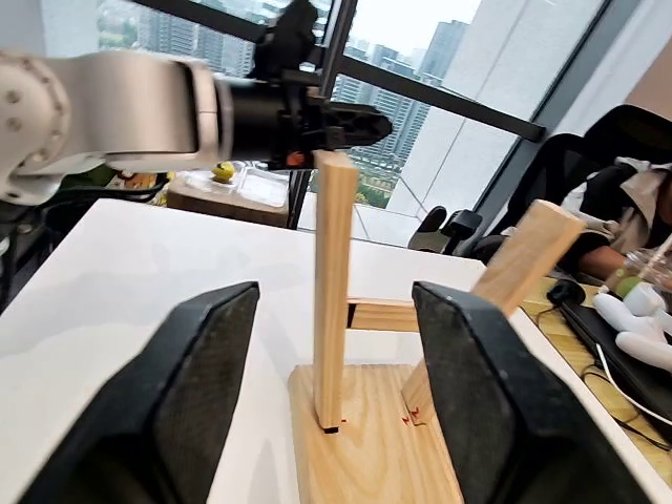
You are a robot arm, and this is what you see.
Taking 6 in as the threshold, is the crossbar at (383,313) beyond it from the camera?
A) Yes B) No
A
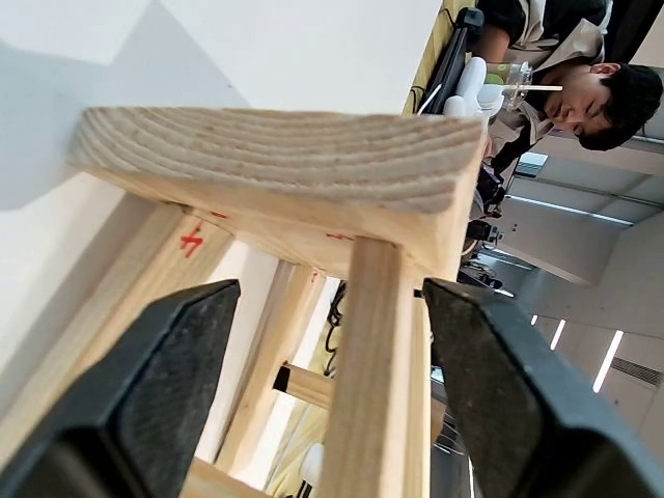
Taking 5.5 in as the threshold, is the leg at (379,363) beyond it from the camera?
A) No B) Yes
A
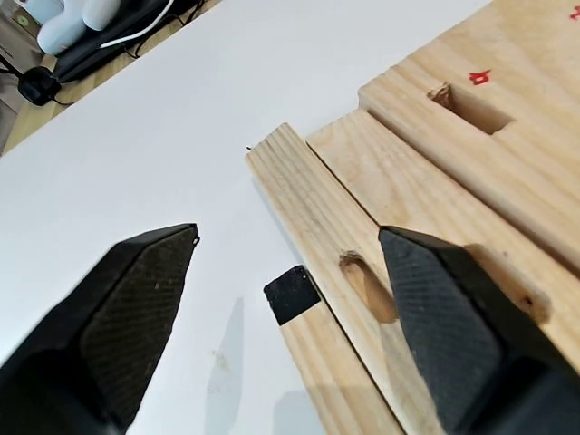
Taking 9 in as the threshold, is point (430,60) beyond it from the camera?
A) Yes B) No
B
